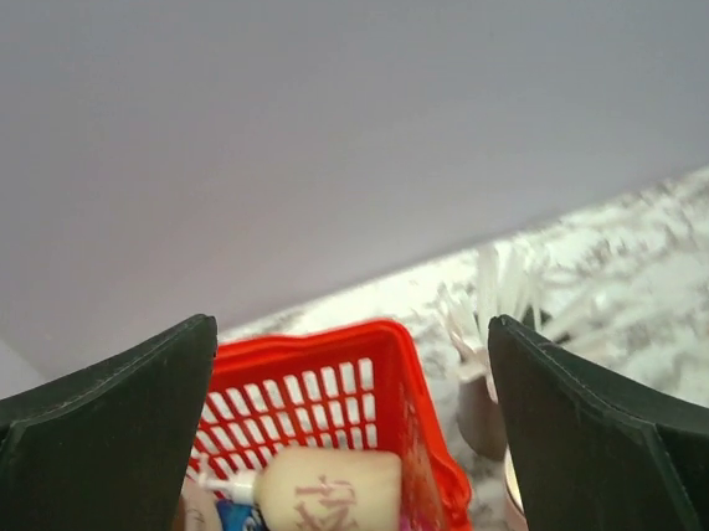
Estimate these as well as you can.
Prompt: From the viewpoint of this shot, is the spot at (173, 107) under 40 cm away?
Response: No

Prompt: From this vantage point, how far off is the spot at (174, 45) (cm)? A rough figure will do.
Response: 44 cm

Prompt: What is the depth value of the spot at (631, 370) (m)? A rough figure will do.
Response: 0.59 m

